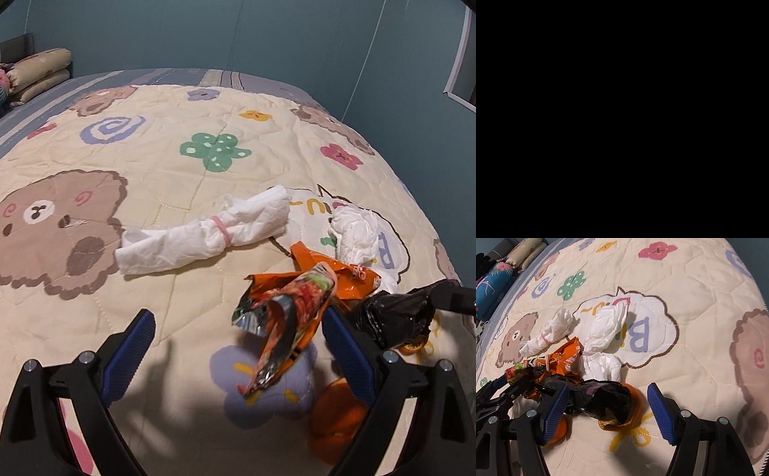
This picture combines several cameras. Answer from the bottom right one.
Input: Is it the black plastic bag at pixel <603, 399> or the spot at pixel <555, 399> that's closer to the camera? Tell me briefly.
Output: Looks like the spot at pixel <555, 399>.
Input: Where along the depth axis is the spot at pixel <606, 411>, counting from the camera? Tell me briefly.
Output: 5.0 inches, roughly.
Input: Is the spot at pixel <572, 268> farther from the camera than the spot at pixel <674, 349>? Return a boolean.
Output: true
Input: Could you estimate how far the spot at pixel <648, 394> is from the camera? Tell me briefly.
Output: Roughly 4.9 inches from the viewpoint.
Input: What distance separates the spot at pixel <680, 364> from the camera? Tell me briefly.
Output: It's about 5.9 inches away.
